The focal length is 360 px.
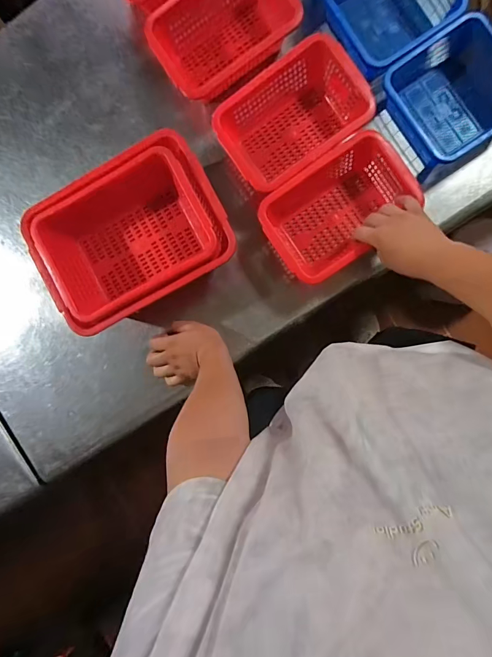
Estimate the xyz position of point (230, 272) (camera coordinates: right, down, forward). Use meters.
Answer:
(-0.028, -0.099, 0.642)

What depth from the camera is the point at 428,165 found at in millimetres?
614

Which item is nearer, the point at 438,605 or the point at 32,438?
the point at 438,605

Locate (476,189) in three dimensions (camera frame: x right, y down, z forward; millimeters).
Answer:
(395, -238, 617)

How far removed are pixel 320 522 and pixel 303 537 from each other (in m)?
0.01

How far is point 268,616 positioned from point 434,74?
2.574ft

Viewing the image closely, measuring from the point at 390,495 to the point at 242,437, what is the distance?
21.8 centimetres

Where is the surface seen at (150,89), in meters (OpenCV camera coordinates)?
(-0.178, -0.447, 0.674)

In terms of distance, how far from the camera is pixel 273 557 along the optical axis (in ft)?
0.69

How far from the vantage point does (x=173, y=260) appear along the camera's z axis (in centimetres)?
64.2

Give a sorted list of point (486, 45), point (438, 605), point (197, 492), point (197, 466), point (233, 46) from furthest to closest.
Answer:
point (233, 46), point (486, 45), point (197, 466), point (197, 492), point (438, 605)

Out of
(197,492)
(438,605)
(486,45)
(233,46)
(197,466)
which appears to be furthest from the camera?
(233,46)

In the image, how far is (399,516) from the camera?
0.21 metres

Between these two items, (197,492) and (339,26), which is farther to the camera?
(339,26)

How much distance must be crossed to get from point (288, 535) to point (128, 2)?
0.89 metres

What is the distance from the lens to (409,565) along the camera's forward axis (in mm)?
177

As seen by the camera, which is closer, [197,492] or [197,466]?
[197,492]

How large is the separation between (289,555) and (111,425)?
56.7 centimetres

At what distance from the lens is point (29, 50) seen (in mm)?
707

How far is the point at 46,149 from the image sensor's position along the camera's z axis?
0.69 m

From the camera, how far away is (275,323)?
2.159 feet

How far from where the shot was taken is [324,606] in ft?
0.57

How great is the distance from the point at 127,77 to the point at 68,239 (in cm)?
33.0
